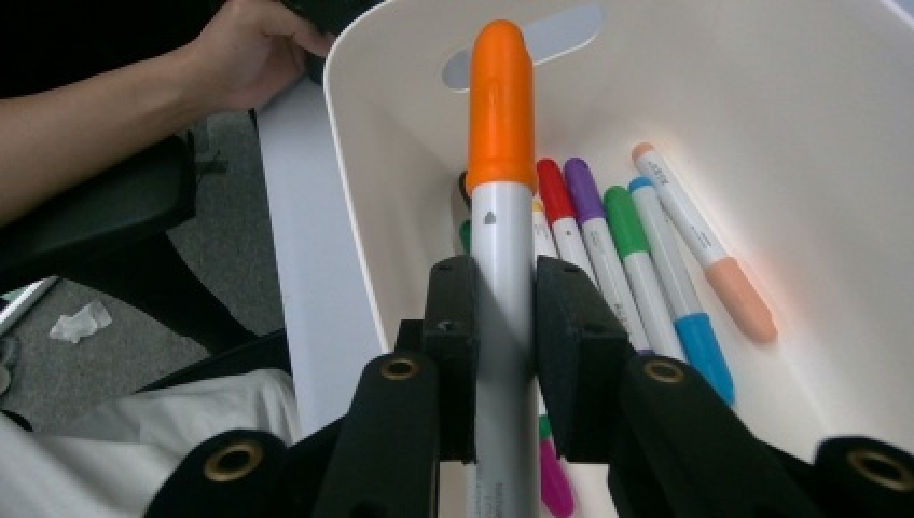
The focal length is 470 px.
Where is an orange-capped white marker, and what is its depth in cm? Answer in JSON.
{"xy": [503, 484], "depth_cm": 8.7}
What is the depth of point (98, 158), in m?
0.326
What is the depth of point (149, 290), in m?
0.436
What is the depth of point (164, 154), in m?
0.345
